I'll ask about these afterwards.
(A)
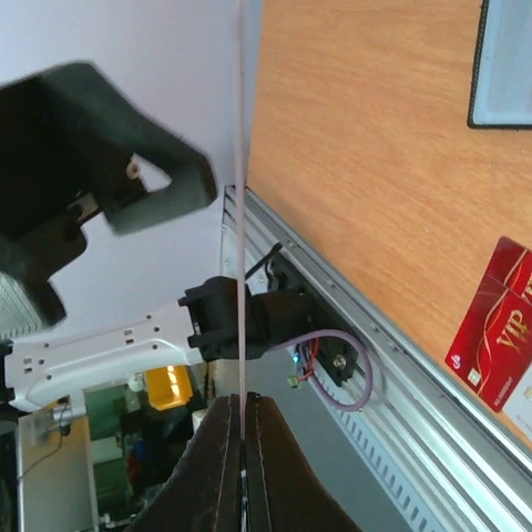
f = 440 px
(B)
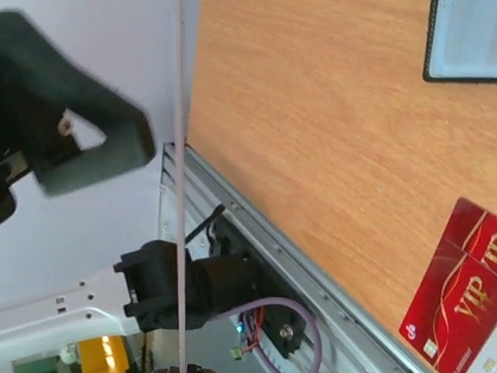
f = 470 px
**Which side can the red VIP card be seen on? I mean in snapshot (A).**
right

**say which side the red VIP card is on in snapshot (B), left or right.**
right

